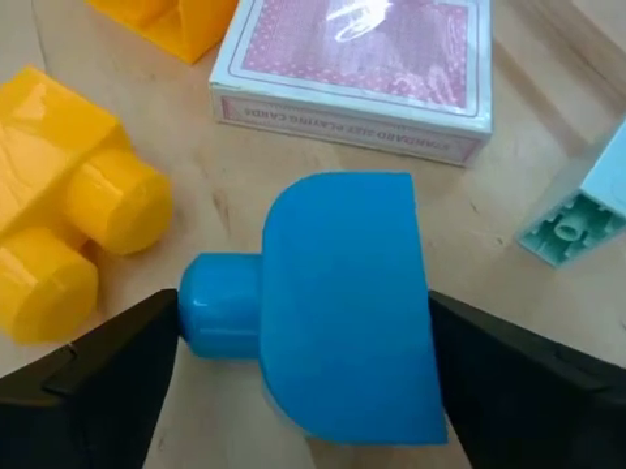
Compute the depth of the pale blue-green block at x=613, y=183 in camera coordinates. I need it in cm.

10.7 centimeters

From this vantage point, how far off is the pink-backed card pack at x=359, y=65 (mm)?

142 millimeters

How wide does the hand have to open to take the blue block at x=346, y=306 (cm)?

5.6 centimeters

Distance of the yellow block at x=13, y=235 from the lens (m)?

0.105 meters

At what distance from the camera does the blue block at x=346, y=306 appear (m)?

0.092 meters

